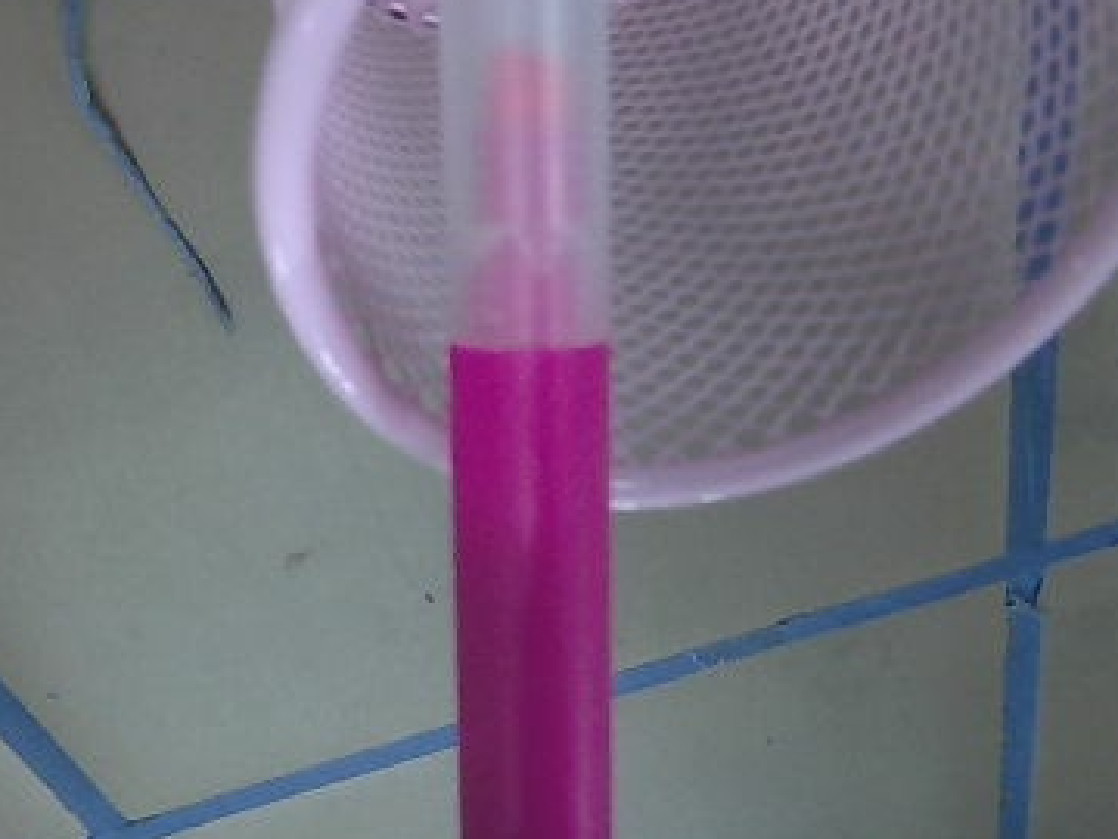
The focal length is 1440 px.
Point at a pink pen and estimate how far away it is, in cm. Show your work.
Position in the image: (526, 1)
Opposite edges: (457, 559), (606, 559)
Size in pixels = 606 - 457 = 149 px
True size ≈ 1.4 cm
Distance from the camera = focal length × true size / size in pixels = 1440 × 1.4 / 149 = 13.5 cm
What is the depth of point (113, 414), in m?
0.272
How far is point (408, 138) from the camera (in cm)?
15.0
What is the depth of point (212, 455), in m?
0.284
